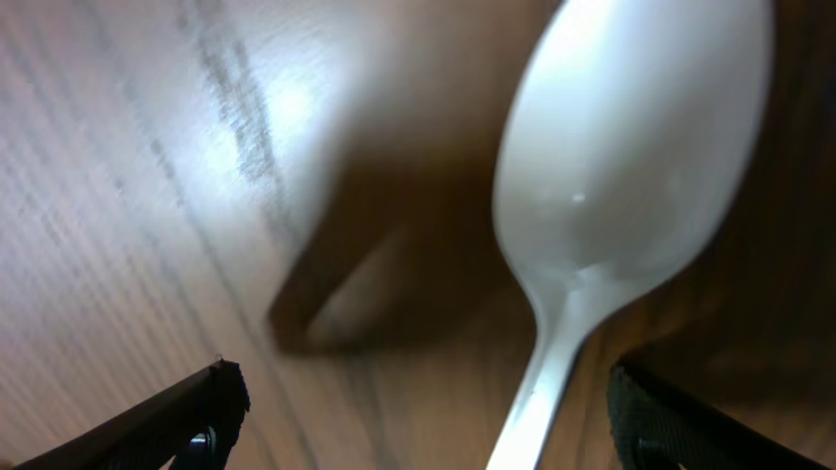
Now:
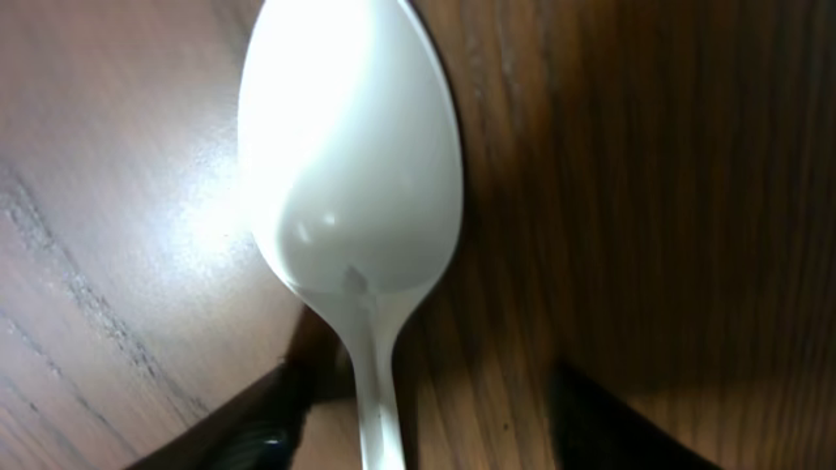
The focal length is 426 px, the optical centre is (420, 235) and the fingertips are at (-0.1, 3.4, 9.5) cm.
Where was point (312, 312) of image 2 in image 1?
[515, 281]
